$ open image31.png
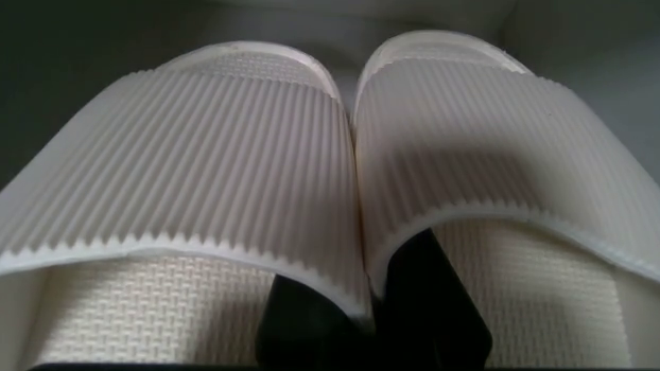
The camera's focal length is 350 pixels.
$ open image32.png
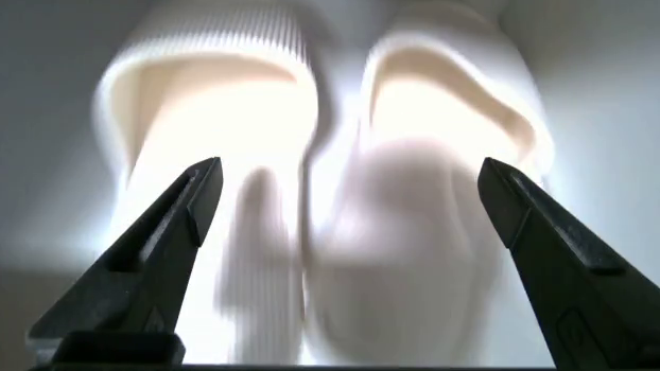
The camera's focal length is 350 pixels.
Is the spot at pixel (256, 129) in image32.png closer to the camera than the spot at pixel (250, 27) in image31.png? Yep.
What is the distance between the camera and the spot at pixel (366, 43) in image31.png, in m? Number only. 0.255
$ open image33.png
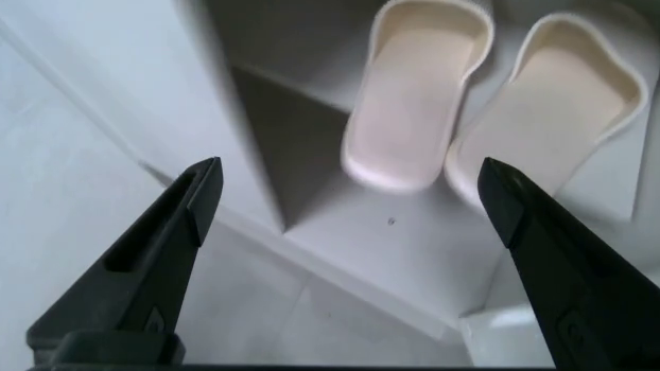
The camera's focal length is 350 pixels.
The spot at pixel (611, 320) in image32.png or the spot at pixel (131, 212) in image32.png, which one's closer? spot at pixel (611, 320) in image32.png
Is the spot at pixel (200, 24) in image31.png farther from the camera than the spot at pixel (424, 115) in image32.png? Yep.
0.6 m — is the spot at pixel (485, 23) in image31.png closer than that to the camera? Yep.
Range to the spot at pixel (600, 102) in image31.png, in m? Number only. 0.160
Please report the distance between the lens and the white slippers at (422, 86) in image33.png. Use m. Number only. 0.282
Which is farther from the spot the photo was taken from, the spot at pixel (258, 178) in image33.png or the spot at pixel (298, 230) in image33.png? spot at pixel (298, 230) in image33.png
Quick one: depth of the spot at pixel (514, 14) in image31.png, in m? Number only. 0.243
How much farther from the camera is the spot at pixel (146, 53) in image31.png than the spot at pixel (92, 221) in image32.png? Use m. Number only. 0.078
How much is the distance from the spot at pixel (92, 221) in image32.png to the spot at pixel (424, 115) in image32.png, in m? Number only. 0.170
